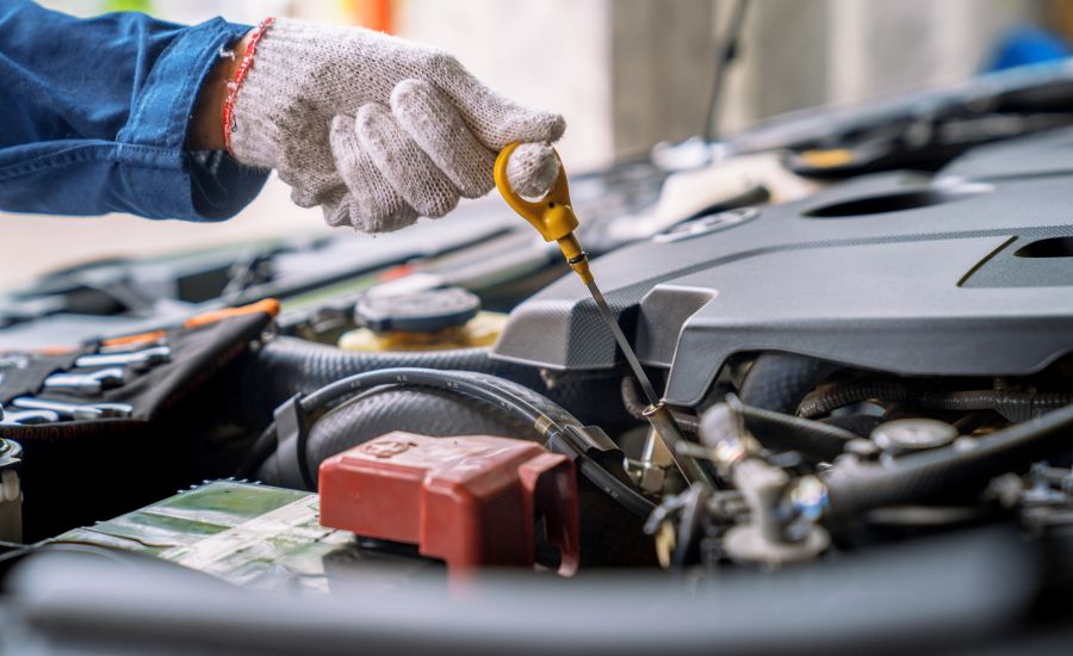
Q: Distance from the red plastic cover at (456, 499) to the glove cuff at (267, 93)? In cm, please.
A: 27.1
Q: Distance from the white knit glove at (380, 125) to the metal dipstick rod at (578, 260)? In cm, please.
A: 12.1
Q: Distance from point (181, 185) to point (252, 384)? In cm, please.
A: 13.3
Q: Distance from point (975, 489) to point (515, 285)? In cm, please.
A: 63.0
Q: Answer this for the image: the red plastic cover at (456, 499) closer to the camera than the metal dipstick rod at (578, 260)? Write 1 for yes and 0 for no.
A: 1
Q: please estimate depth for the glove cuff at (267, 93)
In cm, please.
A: 77.4
